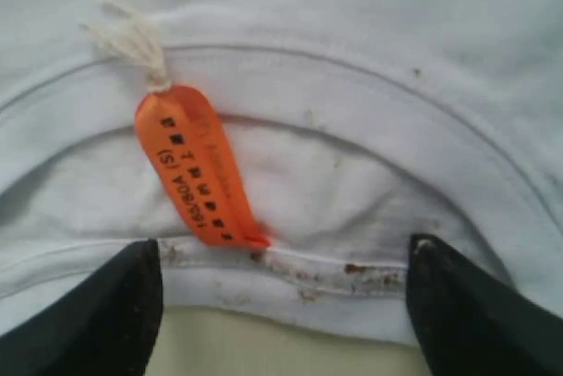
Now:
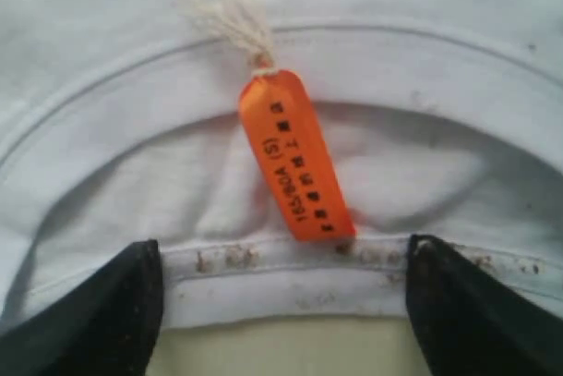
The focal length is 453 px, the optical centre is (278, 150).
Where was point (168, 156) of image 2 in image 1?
[93, 160]
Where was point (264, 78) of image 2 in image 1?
[155, 94]
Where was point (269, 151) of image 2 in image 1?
[164, 161]
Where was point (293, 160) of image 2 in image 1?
[189, 170]
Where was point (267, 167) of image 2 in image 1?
[164, 176]
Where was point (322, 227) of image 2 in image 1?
[222, 235]
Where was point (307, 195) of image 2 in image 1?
[205, 204]
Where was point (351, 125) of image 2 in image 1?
[254, 139]
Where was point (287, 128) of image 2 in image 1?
[181, 141]
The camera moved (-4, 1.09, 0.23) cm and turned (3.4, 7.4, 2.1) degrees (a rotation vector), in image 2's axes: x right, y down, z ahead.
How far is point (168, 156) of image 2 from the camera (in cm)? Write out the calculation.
Same point in image 1: (93, 160)
Lens distortion: small
With the camera's turn undone = (93, 160) rotated by (-3.4, -7.4, -2.1) degrees = (21, 197)
Shift in x = 21 - 168 = -147 px
Pixels from centre = 21 - 278 = -257 px
Depth = (focal length * move right - pixels from centre * move ahead) / shift = (453 * (-4) - (-257) * 0.23) / (-147) = (-1812 - (-59.11)) / (-147) = -1752.89 / (-147) = 11.9 cm
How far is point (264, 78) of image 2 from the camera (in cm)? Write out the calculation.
Same point in image 1: (155, 94)
Lens distortion: small
With the camera's turn undone = (155, 94) rotated by (-3.4, -7.4, -2.1) degrees = (89, 125)
Shift in x = 89 - 264 = -175 px
Pixels from centre = 89 - 278 = -189 px
Depth = (focal length * move right - pixels from centre * move ahead) / shift = (453 * (-4) - (-189) * 0.23) / (-175) = (-1812 - (-43.47)) / (-175) = -1768.53 / (-175) = 10.1 cm
